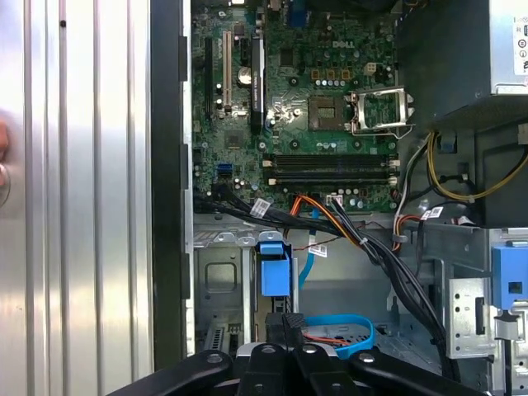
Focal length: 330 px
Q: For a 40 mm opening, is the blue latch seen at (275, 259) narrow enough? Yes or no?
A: Yes
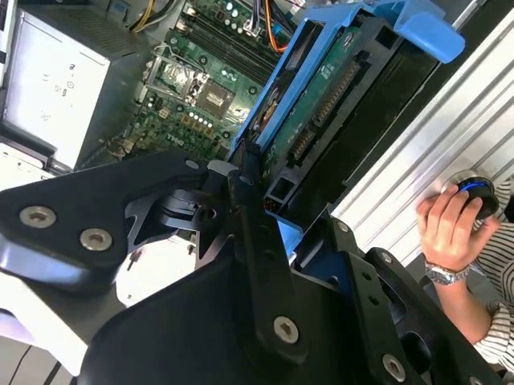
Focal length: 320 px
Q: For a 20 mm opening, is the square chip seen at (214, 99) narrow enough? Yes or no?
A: No
